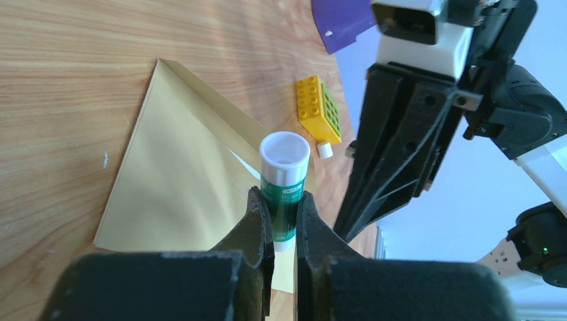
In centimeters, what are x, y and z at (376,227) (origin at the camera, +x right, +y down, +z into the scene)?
(25.1, 18.6, 83.0)

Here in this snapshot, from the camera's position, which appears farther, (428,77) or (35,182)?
(428,77)

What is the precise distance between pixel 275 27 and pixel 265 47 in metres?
0.06

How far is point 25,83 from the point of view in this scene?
0.11 m

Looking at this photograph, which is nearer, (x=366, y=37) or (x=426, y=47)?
(x=426, y=47)

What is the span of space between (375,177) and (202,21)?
0.18m

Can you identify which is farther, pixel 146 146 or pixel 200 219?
pixel 200 219

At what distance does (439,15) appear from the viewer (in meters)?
0.17

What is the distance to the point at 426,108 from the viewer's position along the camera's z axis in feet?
0.61

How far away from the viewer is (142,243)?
14.1 cm

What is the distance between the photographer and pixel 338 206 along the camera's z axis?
48.7cm

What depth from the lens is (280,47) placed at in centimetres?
37.4

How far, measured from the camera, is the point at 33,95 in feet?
0.36

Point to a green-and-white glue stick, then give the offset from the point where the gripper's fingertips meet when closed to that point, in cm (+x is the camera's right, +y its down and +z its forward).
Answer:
(284, 175), offset (0.0, -1.3, -4.0)

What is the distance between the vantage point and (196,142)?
191 mm

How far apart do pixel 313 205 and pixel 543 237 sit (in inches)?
17.43

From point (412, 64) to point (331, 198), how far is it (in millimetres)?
282

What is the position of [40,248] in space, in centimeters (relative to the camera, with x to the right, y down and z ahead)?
(-9.0, 3.1, 10.3)
